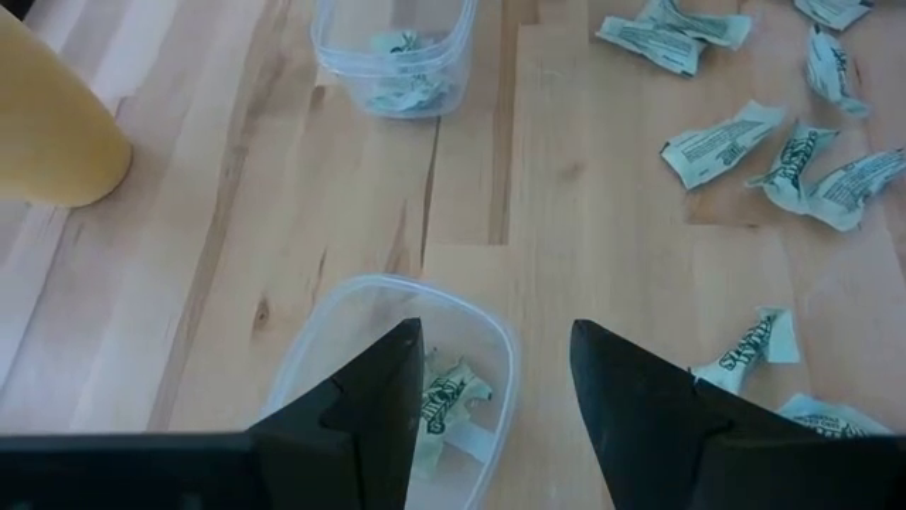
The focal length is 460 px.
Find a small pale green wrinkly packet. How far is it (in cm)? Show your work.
Location: (702, 153)
Endpoints: (673, 167), (783, 115)
Size in the image = sqrt((783 - 673)**2 + (167 - 115)**2) = 122 px
True size ~ 6.0 cm
Distance from the camera = focal length * true size / size in the image = 460 * 6.0 / 122 = 22.6 cm
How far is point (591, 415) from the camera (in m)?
0.094
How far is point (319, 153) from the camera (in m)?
0.275
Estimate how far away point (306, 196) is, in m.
0.265
